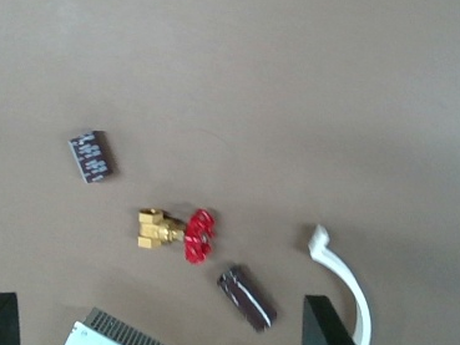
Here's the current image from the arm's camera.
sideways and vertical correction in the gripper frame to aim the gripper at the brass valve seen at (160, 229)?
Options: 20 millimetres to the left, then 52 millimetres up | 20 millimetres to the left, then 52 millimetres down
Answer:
20 millimetres to the left, then 52 millimetres down
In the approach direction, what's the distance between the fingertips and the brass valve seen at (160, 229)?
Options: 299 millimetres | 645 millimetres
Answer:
299 millimetres
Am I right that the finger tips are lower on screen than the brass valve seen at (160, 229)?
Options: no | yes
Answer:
yes
